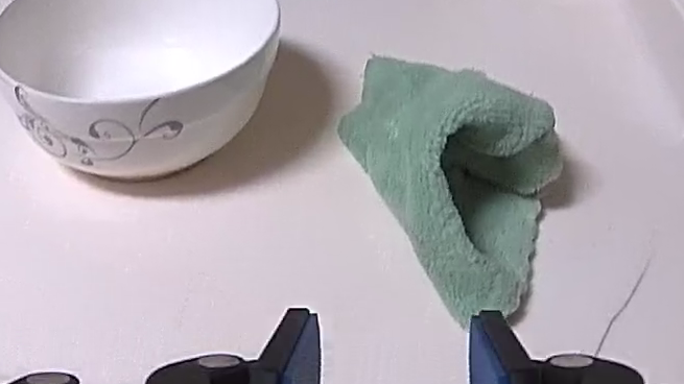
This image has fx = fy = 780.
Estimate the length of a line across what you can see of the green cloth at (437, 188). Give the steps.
True span ≈ 9.1 cm
Endpoints: (362, 167), (537, 217)
Span in the image = √((537 − 362)² + (217 − 167)²) = 182 px
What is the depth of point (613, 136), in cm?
46.0
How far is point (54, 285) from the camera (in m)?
0.334
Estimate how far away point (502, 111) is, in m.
0.350
